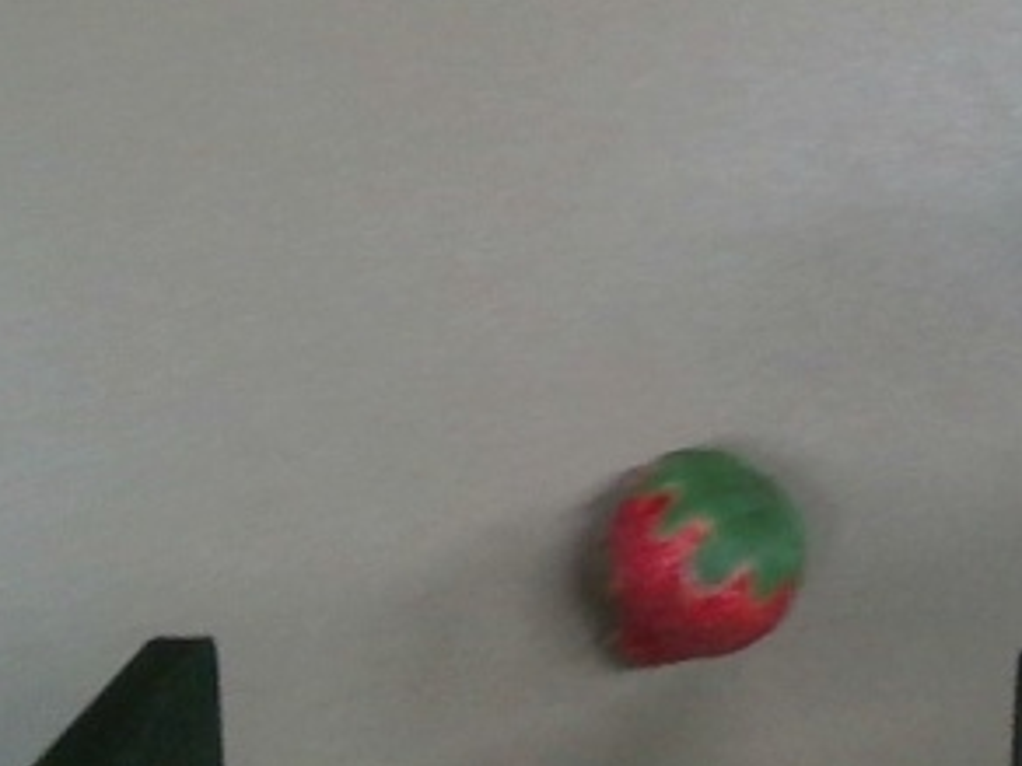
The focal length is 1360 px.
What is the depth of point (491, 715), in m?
0.219
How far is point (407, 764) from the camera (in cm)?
21.6
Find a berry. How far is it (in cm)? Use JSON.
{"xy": [705, 554], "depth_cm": 20.2}
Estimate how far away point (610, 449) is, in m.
0.229
